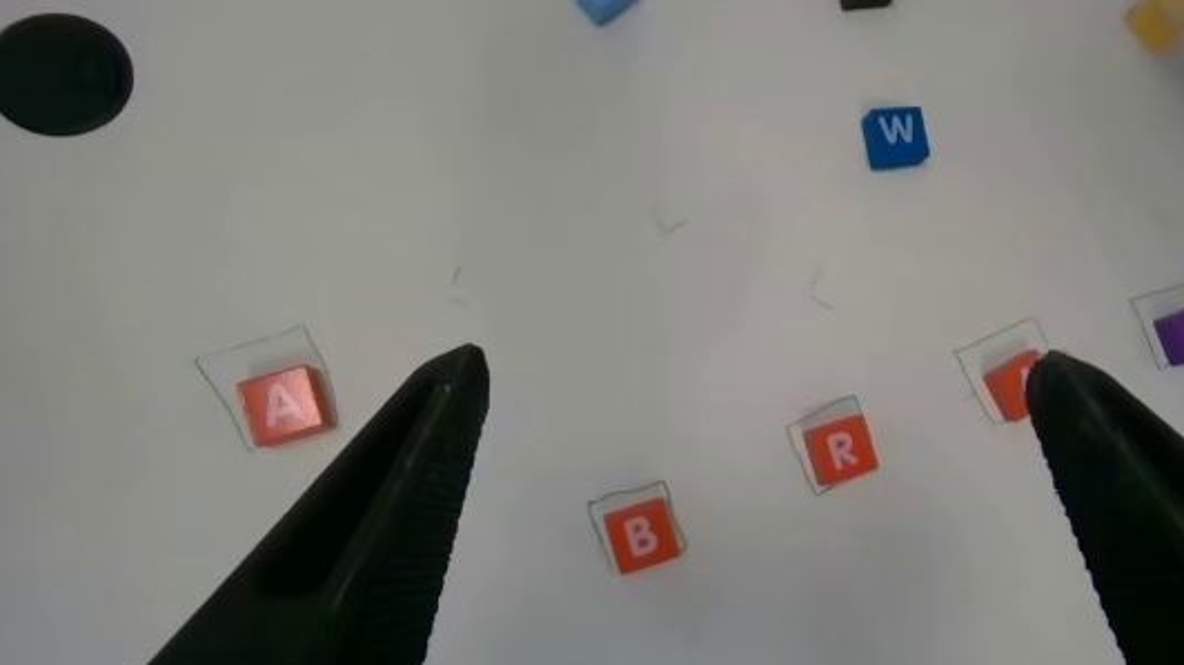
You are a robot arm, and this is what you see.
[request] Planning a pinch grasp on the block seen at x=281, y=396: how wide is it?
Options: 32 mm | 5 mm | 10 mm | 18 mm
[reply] 32 mm
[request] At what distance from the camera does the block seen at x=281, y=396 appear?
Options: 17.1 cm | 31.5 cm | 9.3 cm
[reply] 31.5 cm
